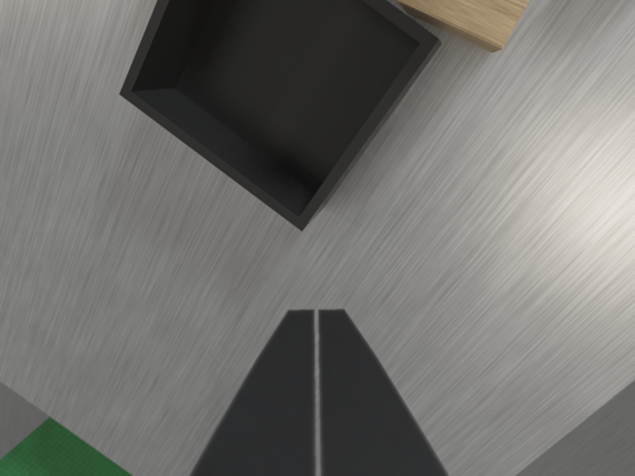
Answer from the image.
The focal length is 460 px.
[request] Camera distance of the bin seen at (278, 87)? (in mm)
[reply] It's about 319 mm away.
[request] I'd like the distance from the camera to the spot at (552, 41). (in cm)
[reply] The spot at (552, 41) sits about 26.9 cm away.
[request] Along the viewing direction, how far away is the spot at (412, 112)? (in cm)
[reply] About 30.3 cm.
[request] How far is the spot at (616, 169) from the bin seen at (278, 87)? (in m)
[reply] Close to 0.222 m.
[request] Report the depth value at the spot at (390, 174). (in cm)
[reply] The camera is 32.1 cm from the spot at (390, 174).
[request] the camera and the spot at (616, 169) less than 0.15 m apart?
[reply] nope
